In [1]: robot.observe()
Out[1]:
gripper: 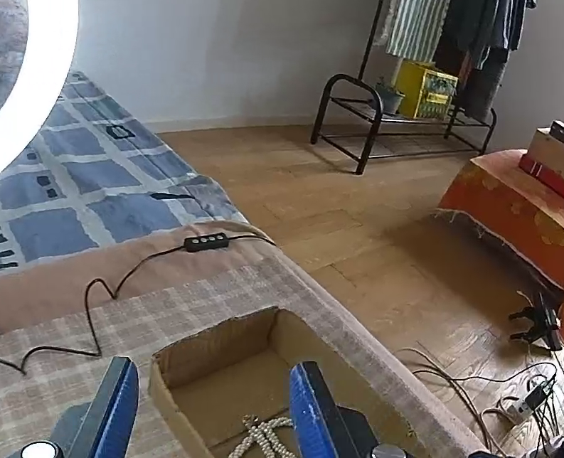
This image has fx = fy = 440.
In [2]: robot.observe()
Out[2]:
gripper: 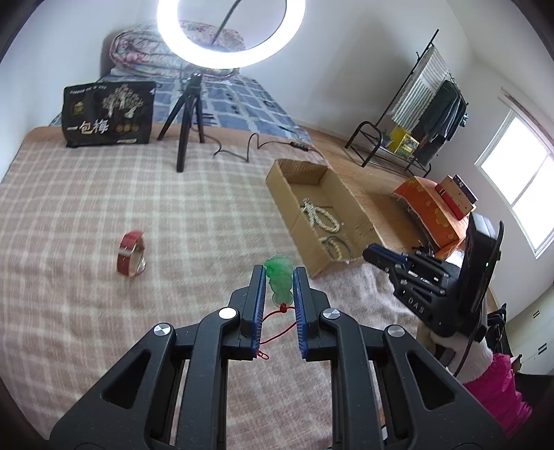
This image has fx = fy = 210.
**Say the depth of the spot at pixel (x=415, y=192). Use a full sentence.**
Measured from the camera, the spot at pixel (x=415, y=192) is 150 cm away.

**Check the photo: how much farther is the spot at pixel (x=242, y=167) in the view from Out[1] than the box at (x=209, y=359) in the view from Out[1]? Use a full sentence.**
Depth-wise, the spot at pixel (x=242, y=167) in the view from Out[1] exceeds the box at (x=209, y=359) in the view from Out[1] by 127 cm.

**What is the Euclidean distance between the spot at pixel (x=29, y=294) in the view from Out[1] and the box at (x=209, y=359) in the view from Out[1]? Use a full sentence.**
The Euclidean distance from the spot at pixel (x=29, y=294) in the view from Out[1] to the box at (x=209, y=359) in the view from Out[1] measures 24 cm.

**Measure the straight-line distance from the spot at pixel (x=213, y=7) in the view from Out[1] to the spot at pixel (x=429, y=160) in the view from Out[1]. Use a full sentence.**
The vector from the spot at pixel (x=213, y=7) in the view from Out[1] to the spot at pixel (x=429, y=160) in the view from Out[1] has a length of 151 cm.

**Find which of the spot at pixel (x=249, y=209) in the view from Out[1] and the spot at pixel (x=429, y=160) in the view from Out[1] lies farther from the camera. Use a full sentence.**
Of the spot at pixel (x=249, y=209) in the view from Out[1] and the spot at pixel (x=429, y=160) in the view from Out[1], the more remote from the camera is the spot at pixel (x=429, y=160) in the view from Out[1].

